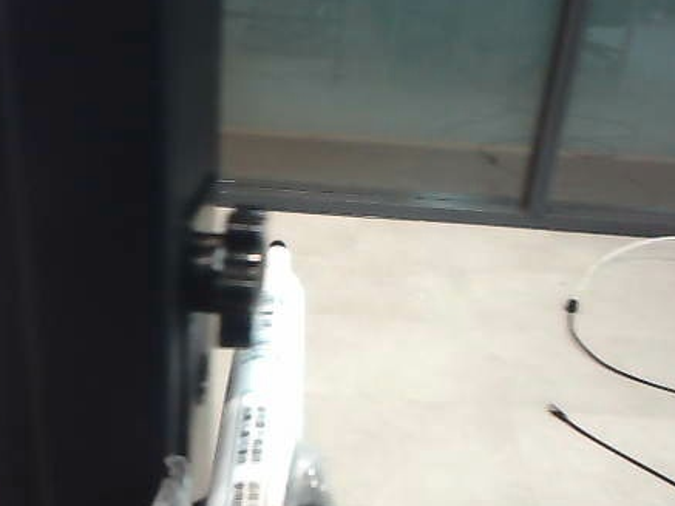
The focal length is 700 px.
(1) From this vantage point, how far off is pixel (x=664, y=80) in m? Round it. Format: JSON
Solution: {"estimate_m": 2.0}
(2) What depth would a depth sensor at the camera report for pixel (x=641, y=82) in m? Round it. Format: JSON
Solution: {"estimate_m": 2.0}
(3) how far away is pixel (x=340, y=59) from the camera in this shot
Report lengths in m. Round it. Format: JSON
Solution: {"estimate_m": 2.0}
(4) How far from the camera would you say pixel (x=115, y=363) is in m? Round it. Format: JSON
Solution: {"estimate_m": 0.1}
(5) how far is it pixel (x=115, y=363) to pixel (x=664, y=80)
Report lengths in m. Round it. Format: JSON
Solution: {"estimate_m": 2.2}
